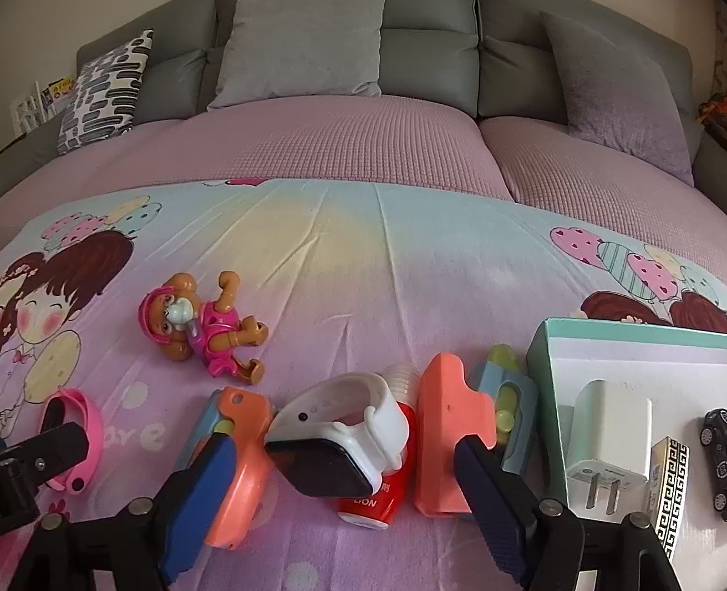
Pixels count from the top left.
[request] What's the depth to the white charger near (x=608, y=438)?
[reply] 0.107 m
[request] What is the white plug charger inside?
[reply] The white plug charger is inside the box with the teal rim.
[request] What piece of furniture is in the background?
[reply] A grey sofa with pink covers
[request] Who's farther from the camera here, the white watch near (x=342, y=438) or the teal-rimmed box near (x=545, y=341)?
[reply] the teal-rimmed box
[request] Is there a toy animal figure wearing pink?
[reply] Yes, there is a brown toy animal figure wearing pink.
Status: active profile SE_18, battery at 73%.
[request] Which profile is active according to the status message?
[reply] The active profile is SE_18.
